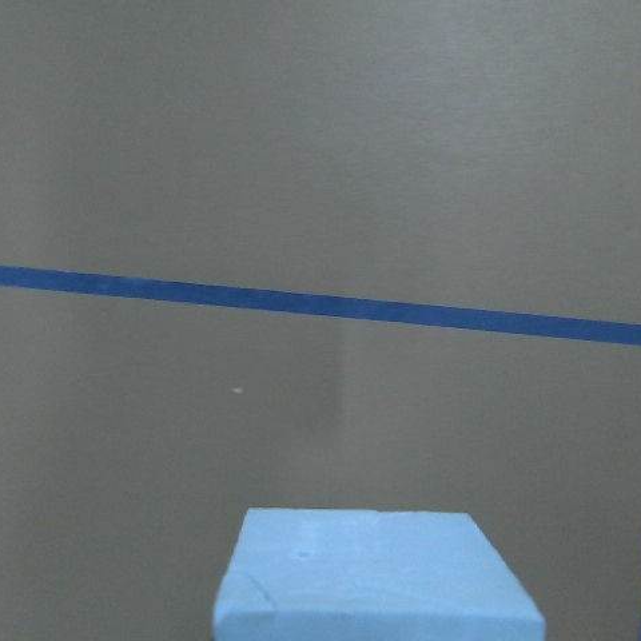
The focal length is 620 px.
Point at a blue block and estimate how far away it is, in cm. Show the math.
Pixel: (314, 574)
Opposite edges: (226, 574), (512, 574)
Size in the image = 512 - 226 = 286 px
Physical size ≈ 5.9 cm
Depth = focal length * physical size / size in the image = 620 * 5.9 / 286 = 12.8 cm
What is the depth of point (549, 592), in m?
0.30
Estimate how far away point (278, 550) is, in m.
0.13
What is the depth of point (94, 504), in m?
0.30
